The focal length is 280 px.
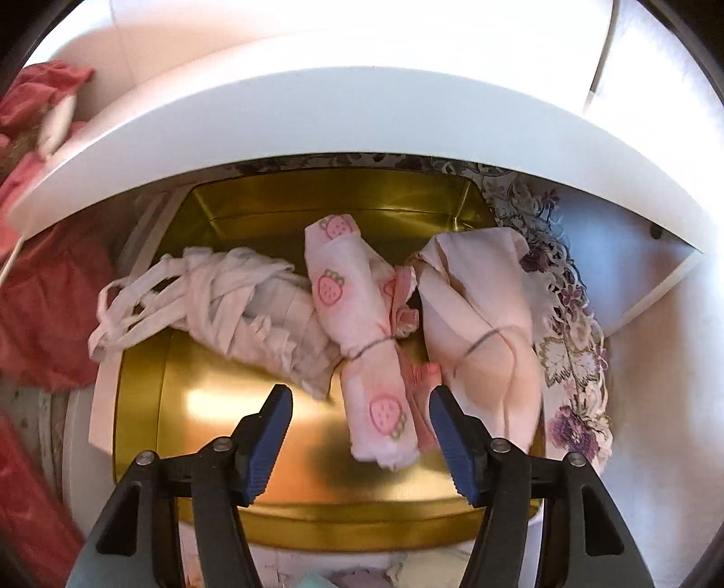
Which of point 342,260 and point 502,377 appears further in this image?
point 342,260

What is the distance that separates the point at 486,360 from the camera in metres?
0.135

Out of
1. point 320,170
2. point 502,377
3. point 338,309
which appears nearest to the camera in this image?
point 502,377

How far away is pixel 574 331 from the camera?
0.217 meters

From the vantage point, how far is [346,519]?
0.153 meters

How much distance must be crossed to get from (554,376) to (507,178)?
0.270 metres

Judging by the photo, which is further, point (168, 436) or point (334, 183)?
point (334, 183)

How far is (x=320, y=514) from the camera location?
0.508ft

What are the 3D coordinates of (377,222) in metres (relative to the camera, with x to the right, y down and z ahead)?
(0.016, -0.090, 0.282)

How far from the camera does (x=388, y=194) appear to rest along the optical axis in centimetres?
26.4

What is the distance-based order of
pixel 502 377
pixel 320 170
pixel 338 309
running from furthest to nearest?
pixel 320 170 → pixel 338 309 → pixel 502 377

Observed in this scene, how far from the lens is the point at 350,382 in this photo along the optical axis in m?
0.155

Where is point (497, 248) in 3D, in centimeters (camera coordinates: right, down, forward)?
(9.3, -4.2, 17.3)

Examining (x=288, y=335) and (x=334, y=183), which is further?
(x=334, y=183)

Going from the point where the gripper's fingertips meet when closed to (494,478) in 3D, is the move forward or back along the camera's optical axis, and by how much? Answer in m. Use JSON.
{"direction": "back", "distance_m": 0.069}

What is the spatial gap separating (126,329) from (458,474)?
8.58 inches

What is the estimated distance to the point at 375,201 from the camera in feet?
0.889

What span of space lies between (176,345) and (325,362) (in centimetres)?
14.2

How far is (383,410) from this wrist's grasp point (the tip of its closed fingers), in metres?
0.023

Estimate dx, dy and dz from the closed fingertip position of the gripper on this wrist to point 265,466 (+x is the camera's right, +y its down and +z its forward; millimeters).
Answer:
(-32, 14, -54)

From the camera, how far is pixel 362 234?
0.901ft

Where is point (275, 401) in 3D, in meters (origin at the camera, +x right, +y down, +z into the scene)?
(-0.032, 0.034, 0.096)

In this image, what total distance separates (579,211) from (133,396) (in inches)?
18.37

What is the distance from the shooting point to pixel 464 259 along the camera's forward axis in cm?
18.0

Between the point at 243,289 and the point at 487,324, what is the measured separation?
15.2 centimetres

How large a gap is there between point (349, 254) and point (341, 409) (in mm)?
110

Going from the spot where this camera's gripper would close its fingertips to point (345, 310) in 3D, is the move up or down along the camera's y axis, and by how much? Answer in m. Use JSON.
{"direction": "up", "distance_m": 0.035}
